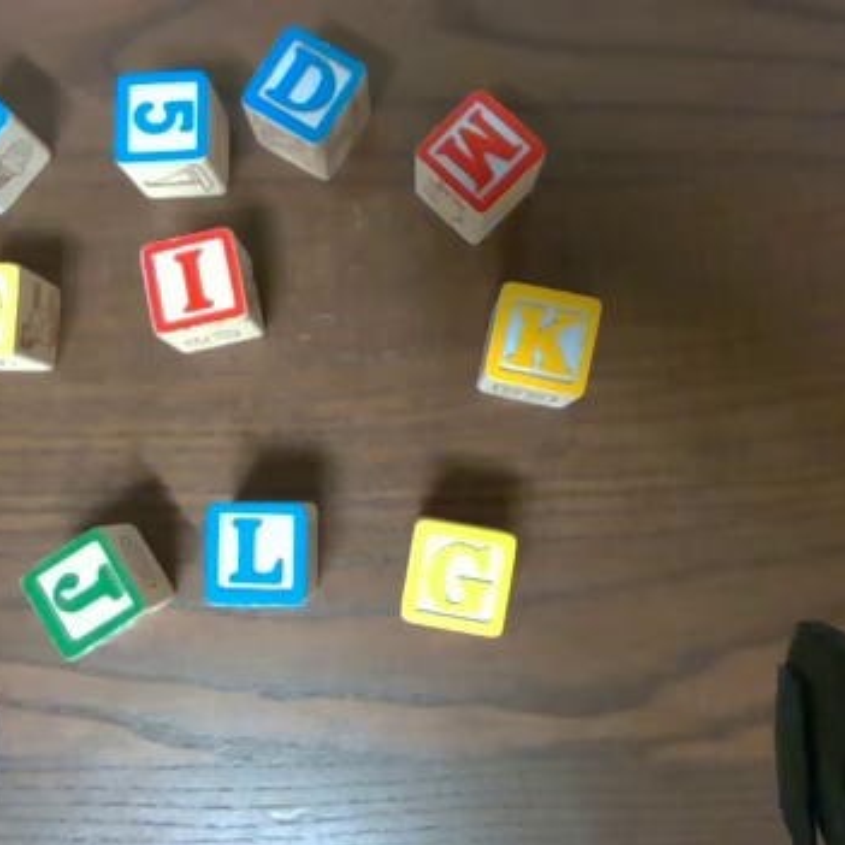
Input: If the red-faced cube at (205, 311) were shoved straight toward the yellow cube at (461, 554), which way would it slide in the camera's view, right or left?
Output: right
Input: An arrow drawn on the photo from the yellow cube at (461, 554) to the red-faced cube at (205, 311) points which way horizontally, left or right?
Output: left
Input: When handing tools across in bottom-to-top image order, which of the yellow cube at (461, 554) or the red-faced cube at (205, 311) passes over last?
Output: the red-faced cube
